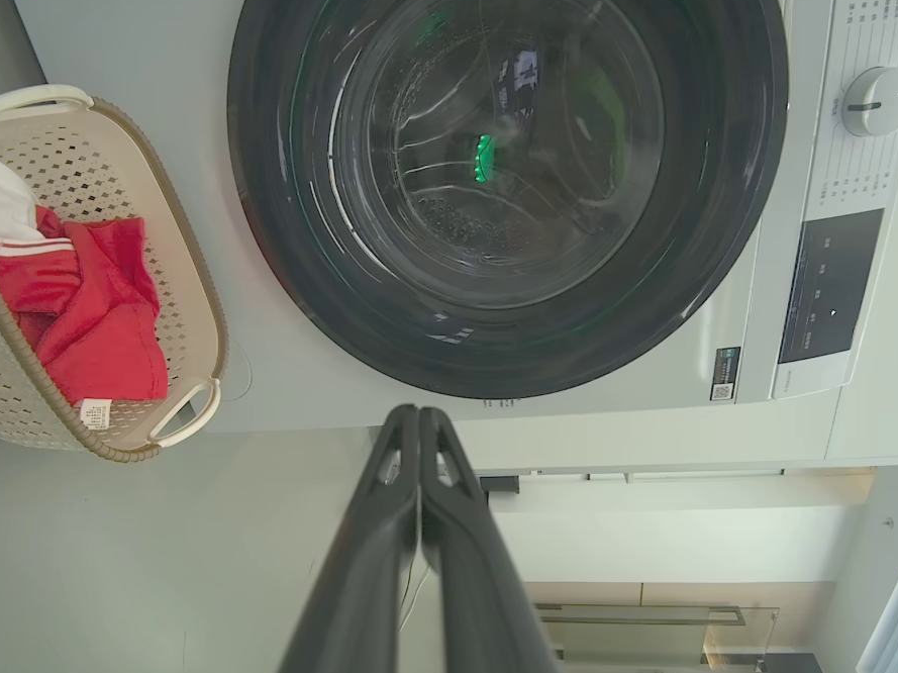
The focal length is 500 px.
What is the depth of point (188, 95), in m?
0.431
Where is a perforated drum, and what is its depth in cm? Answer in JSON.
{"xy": [476, 228], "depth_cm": 49.0}
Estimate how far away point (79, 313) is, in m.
0.387
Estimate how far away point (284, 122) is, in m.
0.410
